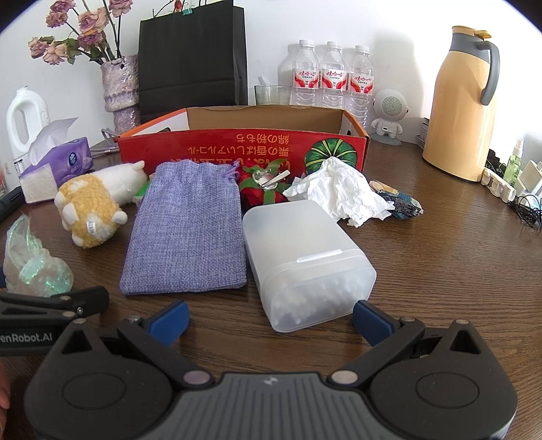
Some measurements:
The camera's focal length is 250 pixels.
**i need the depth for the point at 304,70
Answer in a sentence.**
The estimated depth of the point at 304,70 from the camera is 460 mm.

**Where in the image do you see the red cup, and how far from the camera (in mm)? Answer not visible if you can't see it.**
not visible

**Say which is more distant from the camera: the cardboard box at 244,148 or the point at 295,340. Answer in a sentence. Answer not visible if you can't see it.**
Of the pair the cardboard box at 244,148 and the point at 295,340, the one farther out is the cardboard box at 244,148.

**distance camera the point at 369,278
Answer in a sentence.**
The camera sees the point at 369,278 at a depth of 139 mm.

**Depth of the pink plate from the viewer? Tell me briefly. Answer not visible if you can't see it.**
not visible

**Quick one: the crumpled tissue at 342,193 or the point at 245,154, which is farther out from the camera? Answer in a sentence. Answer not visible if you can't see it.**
In terms of distance to the camera, between the point at 245,154 and the crumpled tissue at 342,193 the larger belongs to the point at 245,154.

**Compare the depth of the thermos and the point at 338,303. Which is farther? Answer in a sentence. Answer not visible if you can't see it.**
In this photo, of the thermos and the point at 338,303, the more distant one is the thermos.

